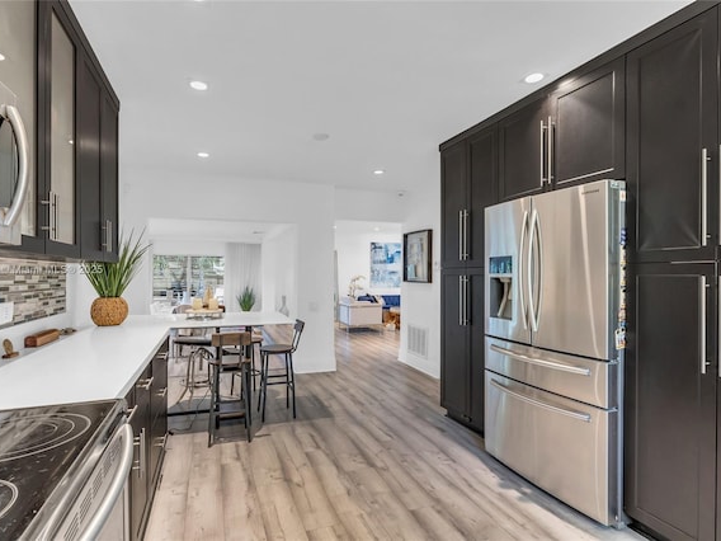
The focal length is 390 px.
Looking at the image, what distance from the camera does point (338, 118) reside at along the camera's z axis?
3298mm

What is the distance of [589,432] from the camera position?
2.26 m

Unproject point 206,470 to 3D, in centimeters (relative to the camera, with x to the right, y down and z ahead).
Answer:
(-111, 144, 279)

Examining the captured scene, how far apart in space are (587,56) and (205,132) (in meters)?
3.03

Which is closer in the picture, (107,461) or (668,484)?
(107,461)

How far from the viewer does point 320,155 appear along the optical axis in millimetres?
4322

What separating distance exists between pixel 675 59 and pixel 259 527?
3.29 metres

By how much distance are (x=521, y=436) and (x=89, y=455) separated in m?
2.53

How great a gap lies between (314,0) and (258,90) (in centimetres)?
105

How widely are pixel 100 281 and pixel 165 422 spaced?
48.9 inches

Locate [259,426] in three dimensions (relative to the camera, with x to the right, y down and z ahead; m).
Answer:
(-0.94, 1.44, 3.60)

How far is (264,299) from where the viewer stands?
33.7 feet

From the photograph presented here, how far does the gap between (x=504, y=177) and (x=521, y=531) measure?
7.76 ft

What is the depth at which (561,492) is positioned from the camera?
94.6 inches

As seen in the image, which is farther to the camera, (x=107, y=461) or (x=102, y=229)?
(x=102, y=229)

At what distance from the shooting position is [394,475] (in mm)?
2761

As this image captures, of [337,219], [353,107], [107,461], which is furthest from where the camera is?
[337,219]

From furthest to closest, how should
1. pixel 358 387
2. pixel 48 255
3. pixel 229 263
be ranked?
pixel 229 263
pixel 358 387
pixel 48 255

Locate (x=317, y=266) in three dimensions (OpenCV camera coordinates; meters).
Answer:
(-0.62, -0.07, 5.66)

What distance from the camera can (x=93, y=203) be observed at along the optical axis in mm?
2300

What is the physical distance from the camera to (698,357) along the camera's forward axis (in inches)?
75.8

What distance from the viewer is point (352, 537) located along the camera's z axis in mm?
2107

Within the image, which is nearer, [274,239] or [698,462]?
[698,462]
